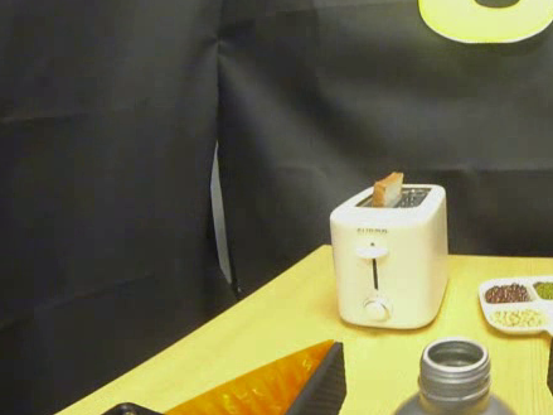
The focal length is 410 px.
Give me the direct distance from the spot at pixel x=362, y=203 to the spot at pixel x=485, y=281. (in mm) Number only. 225
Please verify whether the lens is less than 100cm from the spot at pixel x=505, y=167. yes
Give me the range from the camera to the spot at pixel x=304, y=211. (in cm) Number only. 90.2
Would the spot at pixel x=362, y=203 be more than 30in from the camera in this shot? no
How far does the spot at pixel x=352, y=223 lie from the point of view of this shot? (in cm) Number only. 44.8
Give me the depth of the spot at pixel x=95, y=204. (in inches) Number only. 30.9
